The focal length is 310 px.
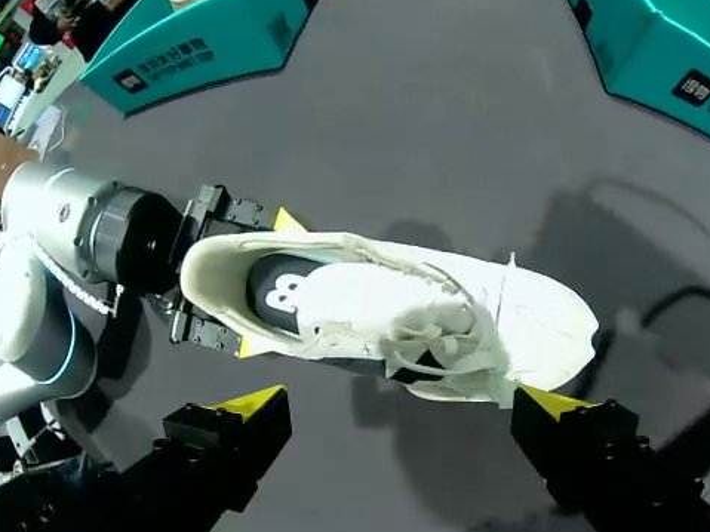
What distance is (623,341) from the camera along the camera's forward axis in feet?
0.65

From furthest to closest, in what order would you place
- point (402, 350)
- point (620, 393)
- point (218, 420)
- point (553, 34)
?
1. point (553, 34)
2. point (620, 393)
3. point (402, 350)
4. point (218, 420)

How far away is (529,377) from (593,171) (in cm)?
21.2

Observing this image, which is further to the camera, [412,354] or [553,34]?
[553,34]

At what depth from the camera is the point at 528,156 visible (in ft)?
0.82

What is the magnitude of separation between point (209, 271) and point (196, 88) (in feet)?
1.19

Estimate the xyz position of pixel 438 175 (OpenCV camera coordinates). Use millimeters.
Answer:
(73, -82, 268)

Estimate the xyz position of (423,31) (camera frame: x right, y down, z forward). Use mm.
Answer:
(71, -293, 304)

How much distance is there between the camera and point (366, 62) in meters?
0.31

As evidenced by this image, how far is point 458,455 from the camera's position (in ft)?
0.73

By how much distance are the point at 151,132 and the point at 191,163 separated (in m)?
0.15

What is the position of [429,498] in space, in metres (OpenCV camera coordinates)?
(0.059, 0.209, 0.220)

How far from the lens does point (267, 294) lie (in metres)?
0.24

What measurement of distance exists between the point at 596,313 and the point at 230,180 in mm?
390

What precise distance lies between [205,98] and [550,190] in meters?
0.45

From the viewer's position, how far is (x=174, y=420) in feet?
0.23

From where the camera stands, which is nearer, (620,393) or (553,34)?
(620,393)

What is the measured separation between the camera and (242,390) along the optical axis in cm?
27.9

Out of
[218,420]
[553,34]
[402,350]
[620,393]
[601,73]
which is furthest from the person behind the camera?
[553,34]

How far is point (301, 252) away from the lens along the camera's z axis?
22.3 cm

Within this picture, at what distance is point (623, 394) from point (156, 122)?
69.7cm

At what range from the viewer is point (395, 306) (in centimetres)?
15.9

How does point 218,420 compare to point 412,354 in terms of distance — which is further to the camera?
point 412,354
